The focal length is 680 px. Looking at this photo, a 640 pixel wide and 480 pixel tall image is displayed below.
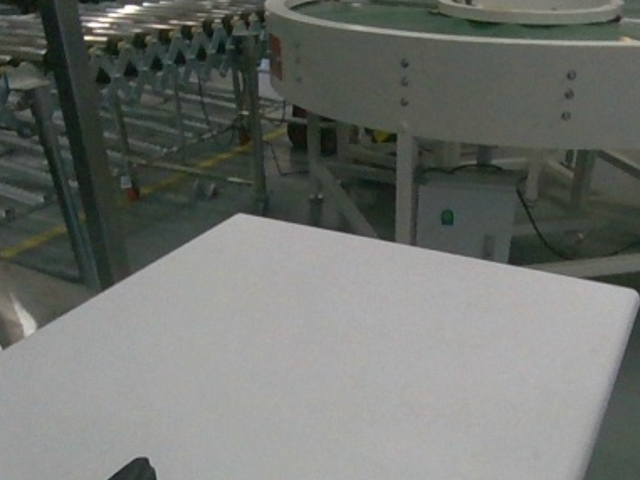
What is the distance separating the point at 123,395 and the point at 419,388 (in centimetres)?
23.9

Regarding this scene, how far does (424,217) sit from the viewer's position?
175.8 centimetres

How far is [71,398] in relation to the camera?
0.554 m

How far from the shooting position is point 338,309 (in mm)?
660

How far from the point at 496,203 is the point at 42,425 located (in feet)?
4.533

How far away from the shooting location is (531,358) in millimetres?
564

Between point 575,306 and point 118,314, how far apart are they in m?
0.445

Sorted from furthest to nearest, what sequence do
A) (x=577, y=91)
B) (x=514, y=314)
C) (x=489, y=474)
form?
(x=577, y=91)
(x=514, y=314)
(x=489, y=474)

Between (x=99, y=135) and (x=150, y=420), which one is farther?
(x=99, y=135)

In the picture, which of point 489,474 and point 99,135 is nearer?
point 489,474

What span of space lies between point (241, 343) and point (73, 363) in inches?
5.68

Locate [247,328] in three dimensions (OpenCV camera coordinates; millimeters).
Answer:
(-67, 84, 641)

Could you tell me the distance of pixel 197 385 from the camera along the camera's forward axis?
56.2 centimetres

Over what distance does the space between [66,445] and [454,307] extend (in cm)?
35.8

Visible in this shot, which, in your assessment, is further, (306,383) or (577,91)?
(577,91)

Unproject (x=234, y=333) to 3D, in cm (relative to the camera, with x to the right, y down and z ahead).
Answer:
(-7.9, 8.7, 63.3)

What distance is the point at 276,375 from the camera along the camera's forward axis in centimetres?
56.7

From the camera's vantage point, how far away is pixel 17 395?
56.2cm

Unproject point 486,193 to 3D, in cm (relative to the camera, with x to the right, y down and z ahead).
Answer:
(42.0, -11.6, 171.0)

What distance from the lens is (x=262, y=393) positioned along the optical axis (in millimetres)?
545

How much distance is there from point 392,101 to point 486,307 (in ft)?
3.609

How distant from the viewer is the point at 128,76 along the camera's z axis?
203.6 centimetres

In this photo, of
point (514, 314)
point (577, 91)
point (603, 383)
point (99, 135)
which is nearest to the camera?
point (603, 383)
